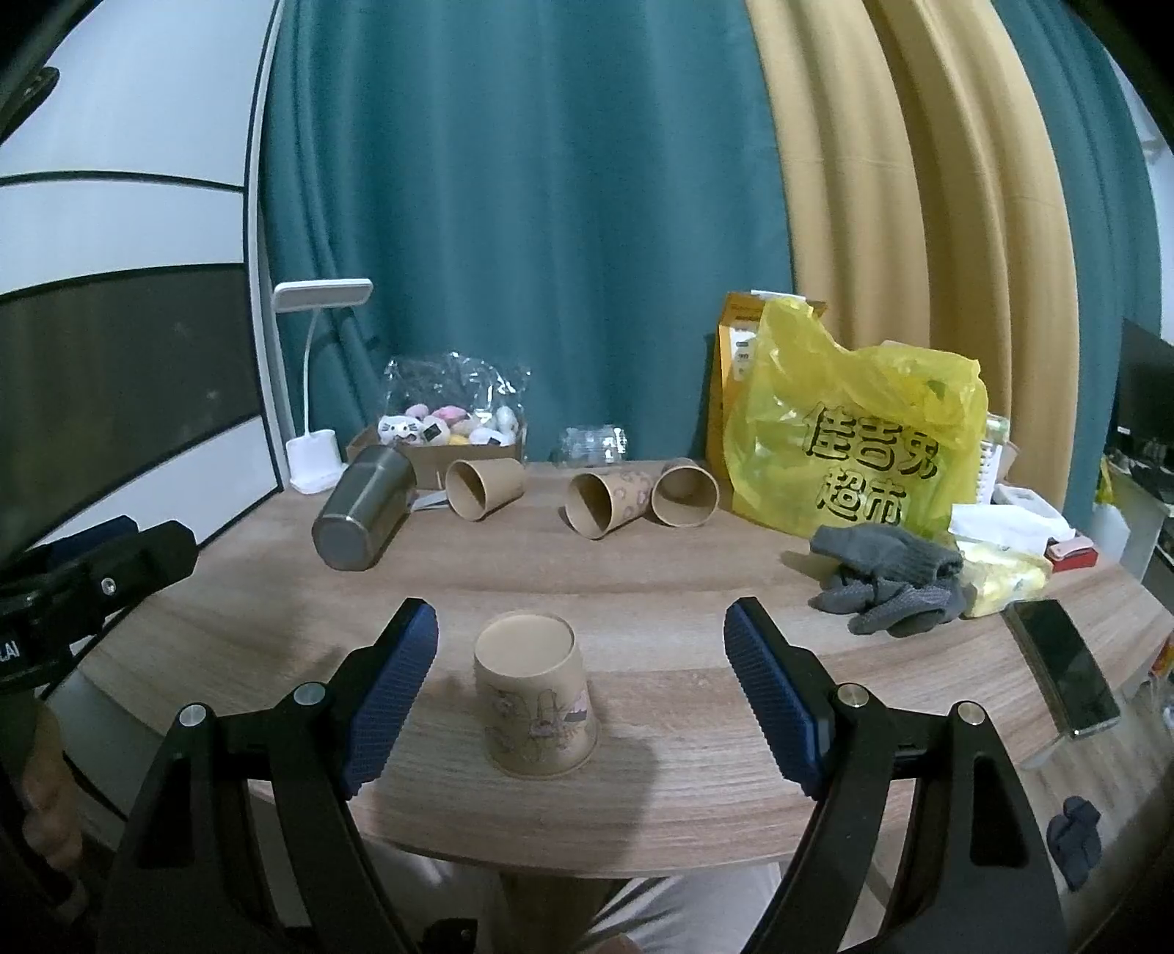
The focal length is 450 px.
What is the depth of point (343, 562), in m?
0.41
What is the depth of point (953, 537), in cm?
29.6
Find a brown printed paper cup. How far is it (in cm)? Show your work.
Position in the image: (617, 492)
Edges: (565, 507), (648, 501)
Size in pixels = sqrt((648 - 565)**2 + (507 - 501)**2) = 83 px
Real size ~ 9.3 cm
Depth = focal length * real size / size in pixels = 450 * 9.3 / 83 = 50.4 cm
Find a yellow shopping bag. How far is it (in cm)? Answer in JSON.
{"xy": [837, 435], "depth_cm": 43.8}
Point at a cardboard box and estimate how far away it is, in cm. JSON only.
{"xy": [430, 461], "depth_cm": 58.1}
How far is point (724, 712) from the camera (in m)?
0.26
